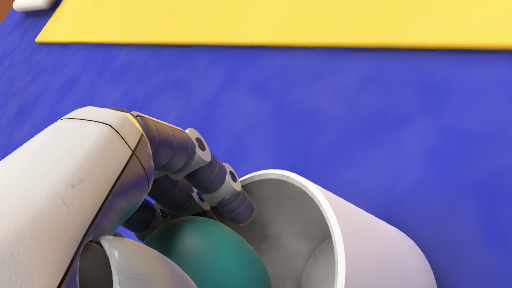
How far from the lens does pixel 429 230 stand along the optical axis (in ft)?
0.83

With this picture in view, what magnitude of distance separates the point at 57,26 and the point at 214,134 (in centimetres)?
51.8

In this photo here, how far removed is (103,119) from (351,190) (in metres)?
0.20

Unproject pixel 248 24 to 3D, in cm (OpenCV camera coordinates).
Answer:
(-0.7, -11.6, 44.6)

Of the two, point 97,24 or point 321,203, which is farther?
point 97,24

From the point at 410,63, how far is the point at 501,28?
2.32 inches

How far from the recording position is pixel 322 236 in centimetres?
26.7

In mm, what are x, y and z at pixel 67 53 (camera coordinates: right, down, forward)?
(-292, -140, 712)

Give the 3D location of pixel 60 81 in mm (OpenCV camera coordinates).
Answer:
(-285, -91, 671)

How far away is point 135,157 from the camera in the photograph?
12.5 centimetres

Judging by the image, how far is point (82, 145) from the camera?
11.2cm

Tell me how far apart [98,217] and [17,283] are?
2.7 centimetres

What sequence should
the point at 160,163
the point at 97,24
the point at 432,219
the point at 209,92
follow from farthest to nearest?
1. the point at 97,24
2. the point at 209,92
3. the point at 432,219
4. the point at 160,163

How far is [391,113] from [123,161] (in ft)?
0.75

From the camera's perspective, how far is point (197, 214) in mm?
206

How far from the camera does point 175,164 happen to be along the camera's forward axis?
0.547ft

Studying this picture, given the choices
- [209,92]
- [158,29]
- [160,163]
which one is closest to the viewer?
[160,163]

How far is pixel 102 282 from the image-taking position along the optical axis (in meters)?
0.09

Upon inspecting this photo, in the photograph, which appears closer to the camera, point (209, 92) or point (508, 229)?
point (508, 229)

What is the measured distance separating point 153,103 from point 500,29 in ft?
1.09

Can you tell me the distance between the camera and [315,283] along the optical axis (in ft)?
0.87

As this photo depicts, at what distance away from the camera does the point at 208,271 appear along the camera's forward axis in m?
0.16

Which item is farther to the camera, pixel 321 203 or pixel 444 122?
pixel 444 122
